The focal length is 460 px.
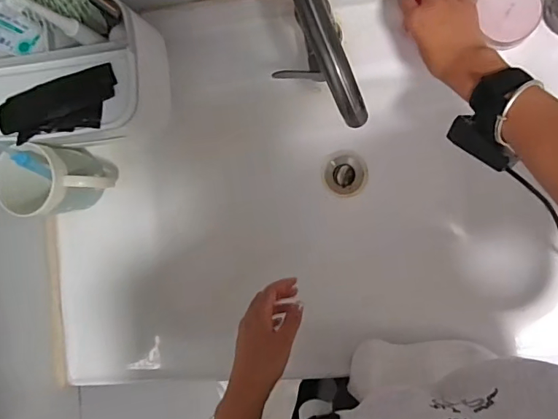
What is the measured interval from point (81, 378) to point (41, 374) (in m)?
0.06

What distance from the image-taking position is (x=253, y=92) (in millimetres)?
617

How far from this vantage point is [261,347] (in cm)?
46.0

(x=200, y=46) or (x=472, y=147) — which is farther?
(x=200, y=46)

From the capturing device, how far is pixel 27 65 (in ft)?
1.83

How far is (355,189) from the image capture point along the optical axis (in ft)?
2.35

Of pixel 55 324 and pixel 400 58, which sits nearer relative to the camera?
pixel 400 58

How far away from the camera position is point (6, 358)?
0.59 m

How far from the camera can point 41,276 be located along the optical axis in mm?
652

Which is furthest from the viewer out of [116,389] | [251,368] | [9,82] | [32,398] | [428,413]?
[116,389]

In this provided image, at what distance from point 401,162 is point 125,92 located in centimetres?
39.6

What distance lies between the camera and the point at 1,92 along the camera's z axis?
0.56 m

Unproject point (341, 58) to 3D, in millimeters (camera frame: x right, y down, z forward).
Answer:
(50, -121, 359)

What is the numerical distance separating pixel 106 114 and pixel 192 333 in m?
0.31

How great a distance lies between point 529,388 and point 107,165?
58.3 cm

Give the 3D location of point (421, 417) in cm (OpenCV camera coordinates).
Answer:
(9.6, 14.0, 30.4)

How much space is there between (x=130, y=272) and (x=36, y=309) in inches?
5.07

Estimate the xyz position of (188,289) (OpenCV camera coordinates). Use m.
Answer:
(-0.122, 0.109, 0.647)

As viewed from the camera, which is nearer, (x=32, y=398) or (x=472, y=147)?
(x=472, y=147)

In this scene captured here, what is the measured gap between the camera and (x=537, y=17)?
0.50 metres

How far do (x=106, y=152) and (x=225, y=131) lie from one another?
0.603ft

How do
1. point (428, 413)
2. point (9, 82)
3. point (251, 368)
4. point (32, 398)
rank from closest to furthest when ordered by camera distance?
point (428, 413), point (251, 368), point (9, 82), point (32, 398)

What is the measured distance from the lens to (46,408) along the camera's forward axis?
661 millimetres
